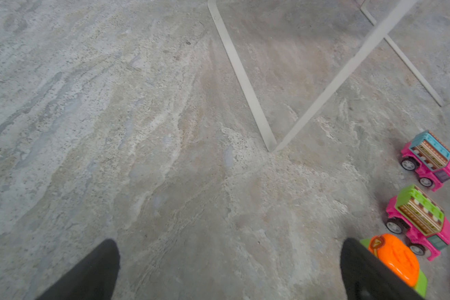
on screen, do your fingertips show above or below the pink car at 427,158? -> below
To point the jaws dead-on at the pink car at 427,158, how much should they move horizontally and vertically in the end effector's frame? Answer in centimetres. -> right by 20.0 cm; down by 5.0 cm
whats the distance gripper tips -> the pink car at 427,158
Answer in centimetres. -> 24.2 cm
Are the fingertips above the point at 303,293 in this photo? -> yes
